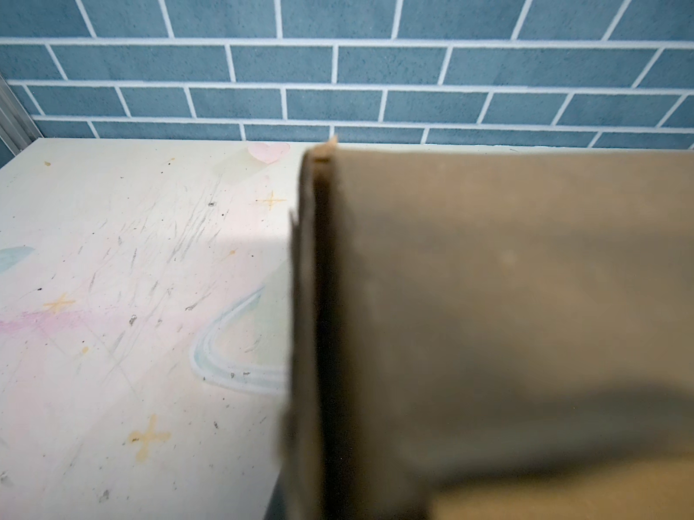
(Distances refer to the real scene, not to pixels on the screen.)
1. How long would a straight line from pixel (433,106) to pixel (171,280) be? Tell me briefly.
Roughly 0.366 m in a straight line.
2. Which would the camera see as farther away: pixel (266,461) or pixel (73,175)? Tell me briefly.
That would be pixel (73,175).
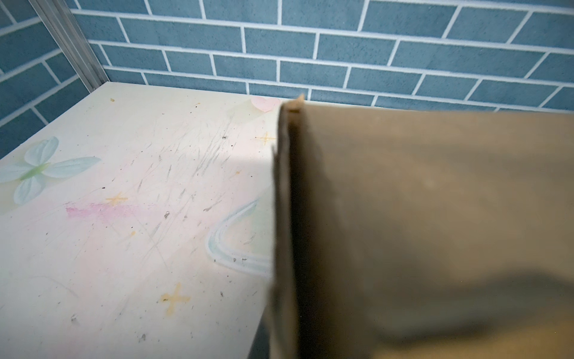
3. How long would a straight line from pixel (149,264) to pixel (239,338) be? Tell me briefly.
Roughly 0.105 m in a straight line.
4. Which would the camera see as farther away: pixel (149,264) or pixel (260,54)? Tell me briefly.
That would be pixel (260,54).
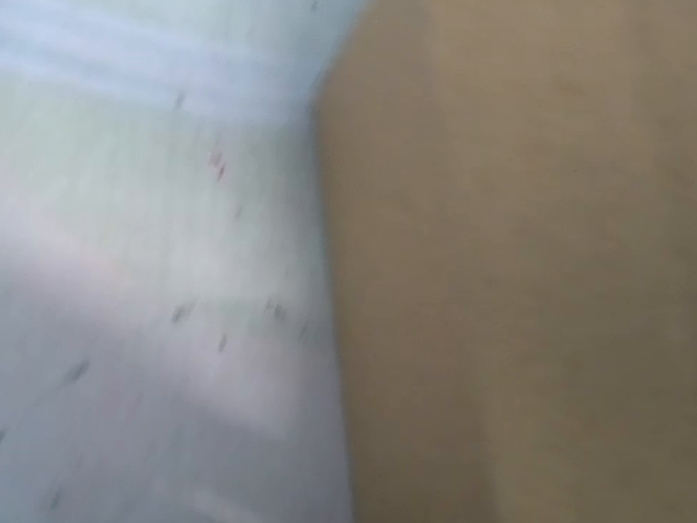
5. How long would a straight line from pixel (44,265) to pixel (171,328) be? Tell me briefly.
Roughly 0.027 m in a straight line.
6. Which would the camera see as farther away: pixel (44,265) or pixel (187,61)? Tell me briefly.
That would be pixel (187,61).
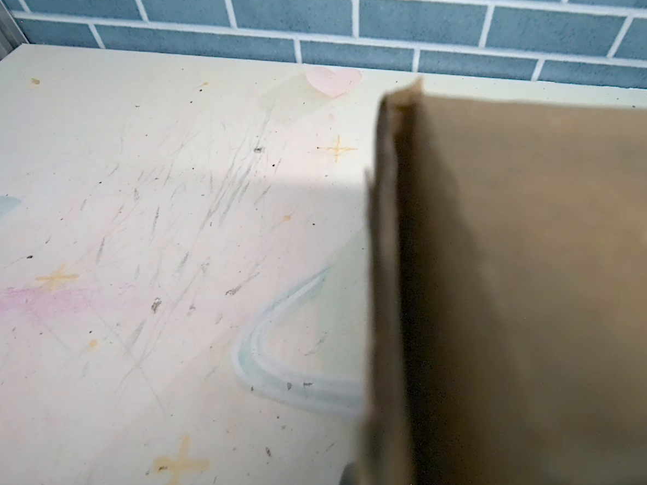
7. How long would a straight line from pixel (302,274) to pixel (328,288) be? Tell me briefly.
Roughly 0.019 m in a straight line.
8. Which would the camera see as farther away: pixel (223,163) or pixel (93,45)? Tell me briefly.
That would be pixel (93,45).
